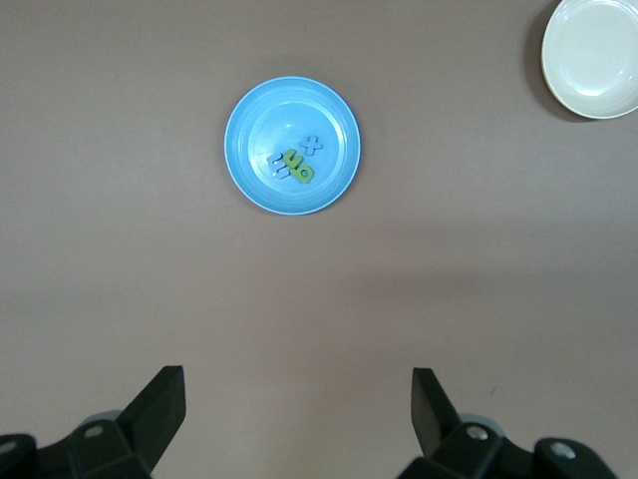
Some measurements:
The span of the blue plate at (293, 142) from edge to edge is 20 cm.
